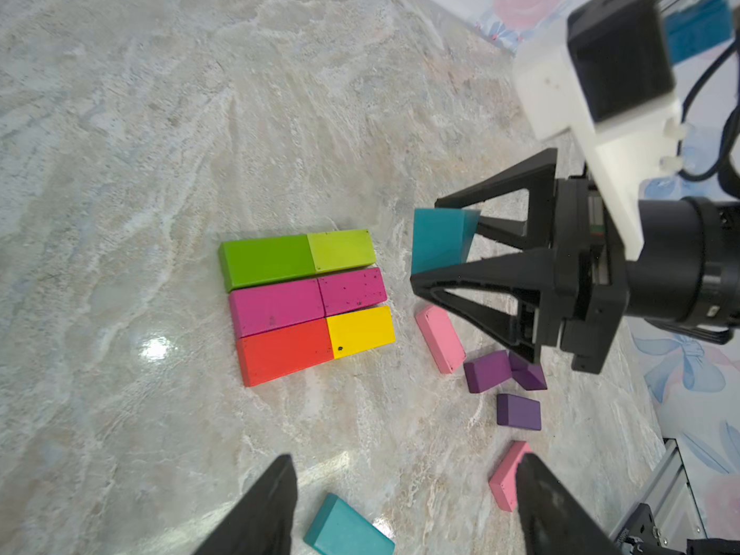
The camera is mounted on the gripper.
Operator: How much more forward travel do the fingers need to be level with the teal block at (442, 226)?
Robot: 12.6 cm
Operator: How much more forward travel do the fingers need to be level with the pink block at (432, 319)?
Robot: 21.4 cm
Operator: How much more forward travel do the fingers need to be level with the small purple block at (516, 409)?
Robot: 20.9 cm
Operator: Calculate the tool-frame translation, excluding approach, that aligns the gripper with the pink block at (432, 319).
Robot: 2.2 cm to the right, 10.4 cm down
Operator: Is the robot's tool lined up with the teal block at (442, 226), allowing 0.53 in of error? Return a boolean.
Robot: false
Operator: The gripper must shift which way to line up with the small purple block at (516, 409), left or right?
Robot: right
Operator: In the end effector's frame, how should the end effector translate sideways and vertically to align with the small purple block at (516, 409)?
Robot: 11.5 cm to the right, 20.8 cm down
